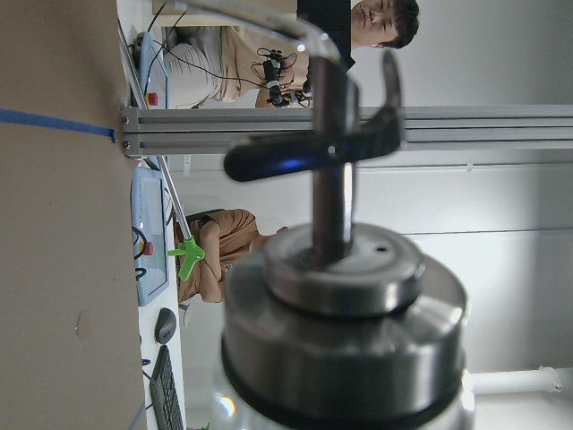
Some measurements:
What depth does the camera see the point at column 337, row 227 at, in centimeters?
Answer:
15.6 centimeters.
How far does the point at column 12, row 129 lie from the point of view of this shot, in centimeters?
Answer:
32.4 centimeters.
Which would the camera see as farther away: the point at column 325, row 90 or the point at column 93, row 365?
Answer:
The point at column 93, row 365.
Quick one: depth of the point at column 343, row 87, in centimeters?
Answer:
14.5 centimeters.
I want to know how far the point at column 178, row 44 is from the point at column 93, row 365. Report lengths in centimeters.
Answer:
129.3 centimeters.
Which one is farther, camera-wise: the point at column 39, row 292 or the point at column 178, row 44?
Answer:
The point at column 178, row 44.
